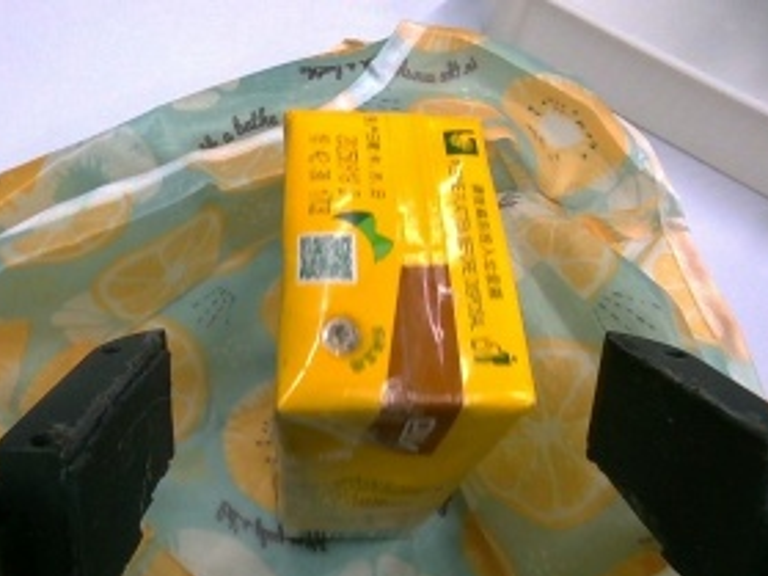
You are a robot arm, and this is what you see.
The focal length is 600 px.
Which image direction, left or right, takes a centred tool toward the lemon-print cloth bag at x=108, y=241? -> left
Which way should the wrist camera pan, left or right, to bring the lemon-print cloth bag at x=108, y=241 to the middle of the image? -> left
